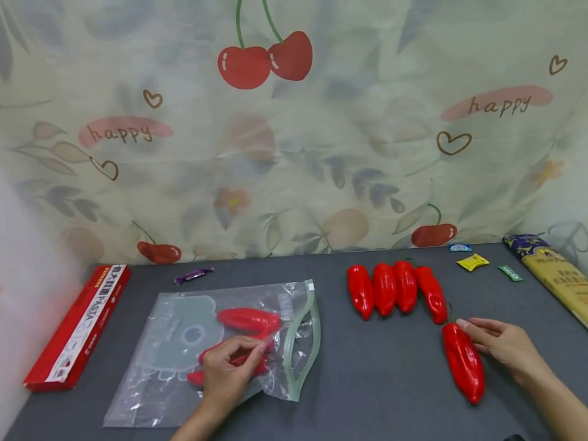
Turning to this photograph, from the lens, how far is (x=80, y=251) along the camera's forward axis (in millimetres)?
653

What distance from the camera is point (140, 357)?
50.3cm

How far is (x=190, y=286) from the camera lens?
649 mm

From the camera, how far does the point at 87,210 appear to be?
1.994 ft

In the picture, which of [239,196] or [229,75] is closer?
[229,75]

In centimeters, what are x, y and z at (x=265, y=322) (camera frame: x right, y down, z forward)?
(-5.0, 19.9, 53.5)

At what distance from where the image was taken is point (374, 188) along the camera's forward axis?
0.63 m

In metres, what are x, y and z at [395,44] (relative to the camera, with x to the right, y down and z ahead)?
(0.150, -0.291, 0.468)

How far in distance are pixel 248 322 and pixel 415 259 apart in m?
0.39

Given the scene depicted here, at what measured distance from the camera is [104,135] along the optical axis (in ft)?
1.58

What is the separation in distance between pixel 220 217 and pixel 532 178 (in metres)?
0.64

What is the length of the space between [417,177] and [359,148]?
0.14 metres

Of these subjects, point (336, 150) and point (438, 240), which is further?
point (438, 240)

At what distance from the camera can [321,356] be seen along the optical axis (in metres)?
0.52

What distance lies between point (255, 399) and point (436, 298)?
368mm

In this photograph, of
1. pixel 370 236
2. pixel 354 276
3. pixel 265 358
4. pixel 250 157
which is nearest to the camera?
pixel 265 358

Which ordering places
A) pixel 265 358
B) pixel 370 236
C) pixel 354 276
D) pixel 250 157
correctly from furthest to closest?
pixel 370 236 → pixel 354 276 → pixel 250 157 → pixel 265 358

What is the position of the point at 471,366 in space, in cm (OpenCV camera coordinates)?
(26.2, 23.9, 47.5)

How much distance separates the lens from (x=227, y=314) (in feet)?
1.88

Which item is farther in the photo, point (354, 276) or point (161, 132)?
point (354, 276)

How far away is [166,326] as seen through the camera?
1.835ft

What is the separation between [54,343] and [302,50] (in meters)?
0.67

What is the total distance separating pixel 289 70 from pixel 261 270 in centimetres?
44.5
